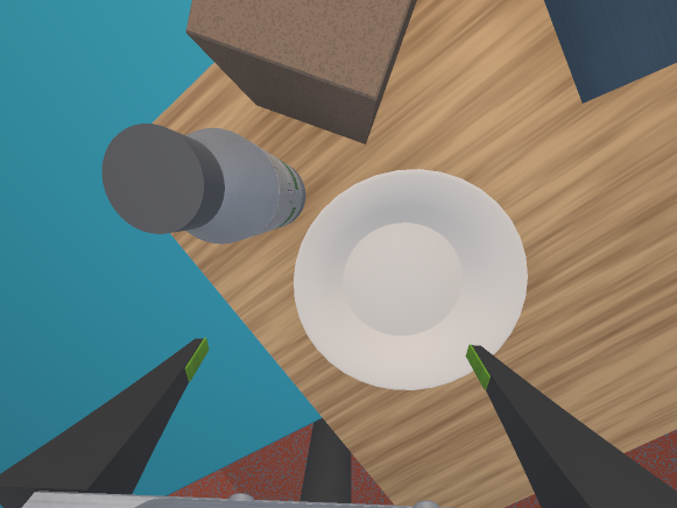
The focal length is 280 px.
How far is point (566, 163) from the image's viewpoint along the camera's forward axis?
0.620 feet

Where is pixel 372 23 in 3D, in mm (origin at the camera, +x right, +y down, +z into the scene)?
(12, -84, 106)

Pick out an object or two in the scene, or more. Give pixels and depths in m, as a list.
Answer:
- bottle (195,185): 0.077 m
- plate (409,279): 0.203 m

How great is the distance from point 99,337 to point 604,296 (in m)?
0.39

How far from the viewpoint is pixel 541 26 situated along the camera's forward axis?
0.18 m

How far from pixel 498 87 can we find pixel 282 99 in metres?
0.14

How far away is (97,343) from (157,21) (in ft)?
0.81

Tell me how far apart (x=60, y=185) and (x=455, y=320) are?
0.31m

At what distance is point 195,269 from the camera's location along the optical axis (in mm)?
213

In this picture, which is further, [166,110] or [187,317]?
[187,317]

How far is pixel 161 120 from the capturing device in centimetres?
19.5

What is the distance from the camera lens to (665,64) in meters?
0.14

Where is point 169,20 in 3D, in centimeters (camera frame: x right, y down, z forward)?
(-11.1, -15.2, 18.4)

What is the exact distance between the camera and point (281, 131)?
19.3cm

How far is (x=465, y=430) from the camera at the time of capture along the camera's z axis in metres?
0.23

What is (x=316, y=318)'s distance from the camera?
197mm

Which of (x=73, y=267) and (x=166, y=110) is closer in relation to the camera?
(x=166, y=110)

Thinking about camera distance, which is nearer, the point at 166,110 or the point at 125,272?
the point at 166,110
